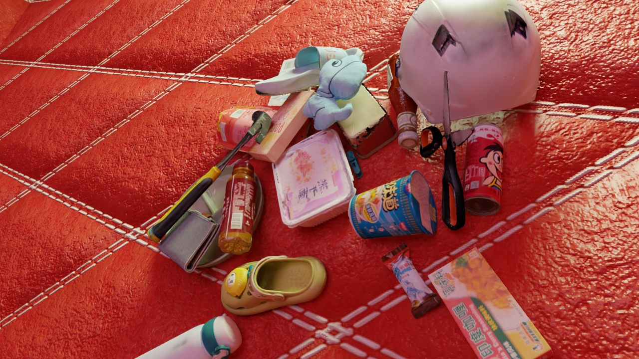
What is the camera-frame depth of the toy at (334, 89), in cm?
82.6
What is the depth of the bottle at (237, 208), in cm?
82.8
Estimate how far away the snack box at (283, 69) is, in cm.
102.4
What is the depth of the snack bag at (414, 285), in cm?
65.1
